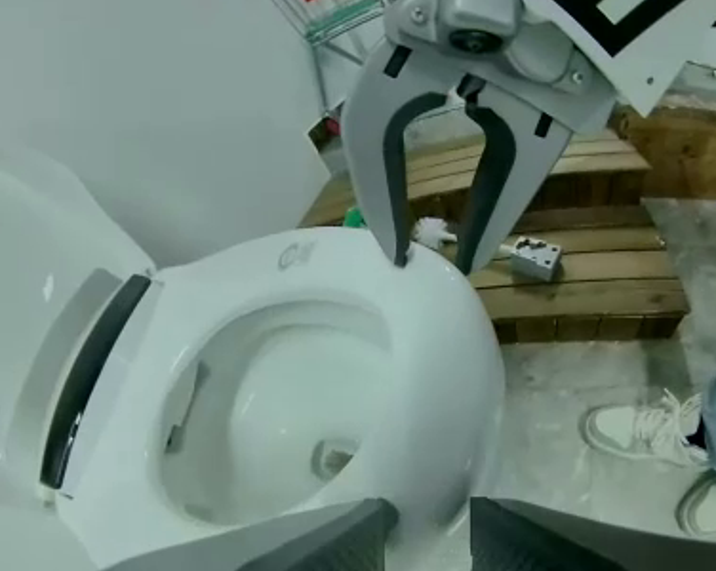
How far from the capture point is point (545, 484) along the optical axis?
0.35m

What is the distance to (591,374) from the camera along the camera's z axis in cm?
42.9

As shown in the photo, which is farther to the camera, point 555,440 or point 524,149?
point 555,440

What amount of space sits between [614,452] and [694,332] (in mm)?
349

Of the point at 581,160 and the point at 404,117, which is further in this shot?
the point at 581,160

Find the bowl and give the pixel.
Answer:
(273, 429)

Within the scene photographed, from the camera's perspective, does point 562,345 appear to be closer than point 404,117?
No

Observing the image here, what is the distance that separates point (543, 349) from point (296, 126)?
107.9 cm

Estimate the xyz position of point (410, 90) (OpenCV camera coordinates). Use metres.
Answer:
(0.018, -0.081, 0.112)

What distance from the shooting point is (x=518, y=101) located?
4.07 inches

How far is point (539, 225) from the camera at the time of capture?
63.1 centimetres

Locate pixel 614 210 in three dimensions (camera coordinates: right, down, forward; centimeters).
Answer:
(61.1, -22.7, 55.6)

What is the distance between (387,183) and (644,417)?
1.668 ft

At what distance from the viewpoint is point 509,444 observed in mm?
430

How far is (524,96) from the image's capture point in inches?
3.94

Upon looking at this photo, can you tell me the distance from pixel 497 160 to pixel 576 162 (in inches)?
27.55

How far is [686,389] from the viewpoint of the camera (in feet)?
0.99

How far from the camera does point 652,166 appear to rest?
1.889ft
